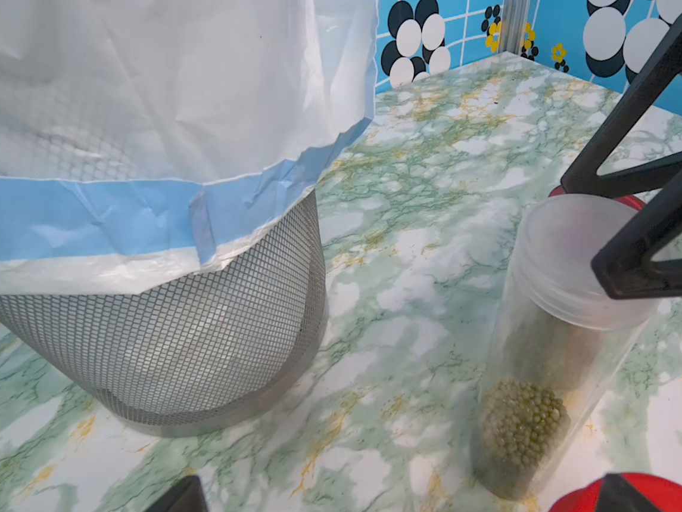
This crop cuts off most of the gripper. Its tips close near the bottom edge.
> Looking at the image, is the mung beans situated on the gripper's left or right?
It's right for the mung beans.
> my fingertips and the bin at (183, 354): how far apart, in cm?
I'd put it at 18.3 cm.
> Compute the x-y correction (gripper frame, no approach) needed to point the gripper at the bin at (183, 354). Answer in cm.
It's 12.2 cm to the left and 5.8 cm down.
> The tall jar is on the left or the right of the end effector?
Pretty sure it's right.
